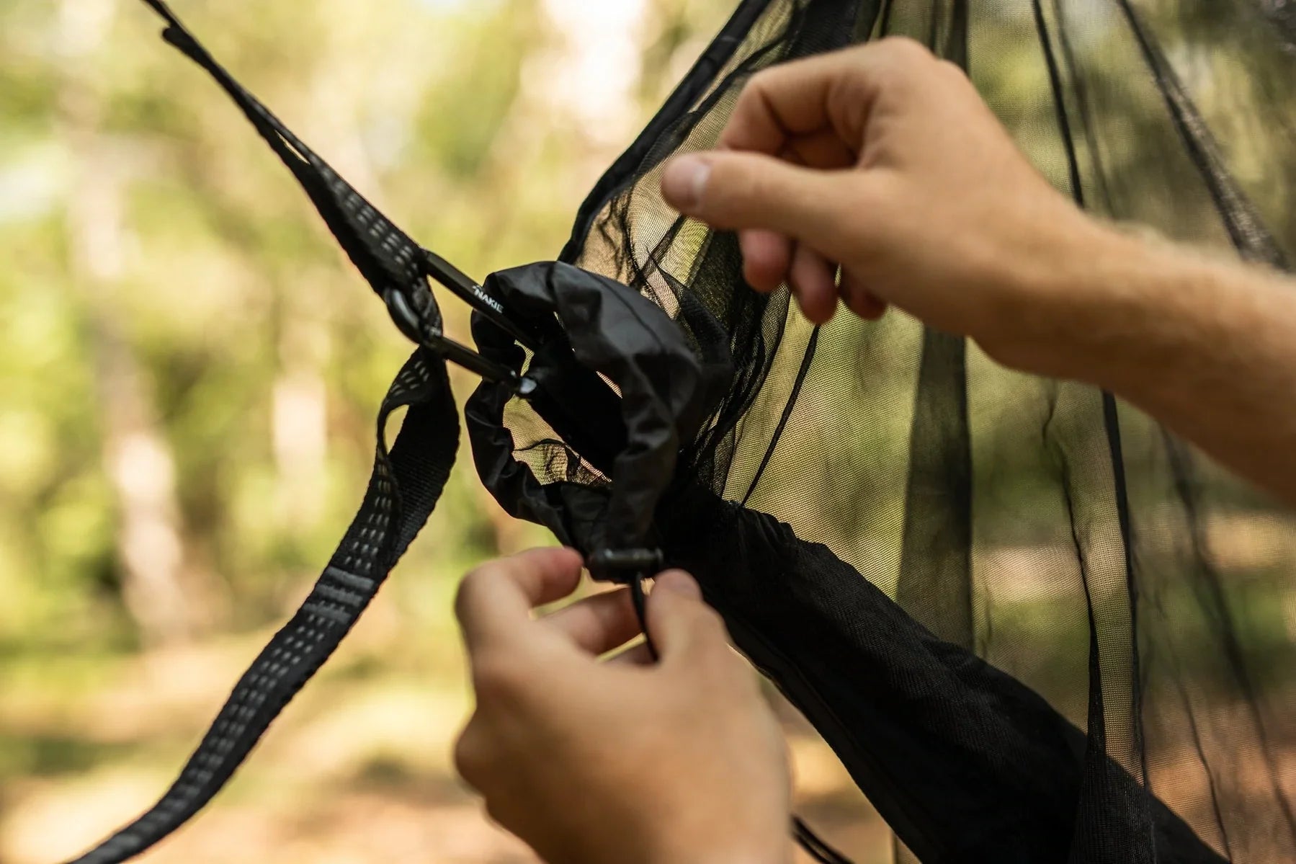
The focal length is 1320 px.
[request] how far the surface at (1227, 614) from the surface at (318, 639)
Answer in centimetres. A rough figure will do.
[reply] 33 centimetres.
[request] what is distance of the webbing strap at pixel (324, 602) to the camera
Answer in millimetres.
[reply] 438 millimetres.
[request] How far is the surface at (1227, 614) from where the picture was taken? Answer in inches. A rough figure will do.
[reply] 20 inches.
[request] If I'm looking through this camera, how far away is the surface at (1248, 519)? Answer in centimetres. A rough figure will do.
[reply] 49 centimetres.
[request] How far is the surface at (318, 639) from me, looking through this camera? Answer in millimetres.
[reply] 428 millimetres.
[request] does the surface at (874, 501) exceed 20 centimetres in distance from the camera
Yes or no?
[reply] Yes.
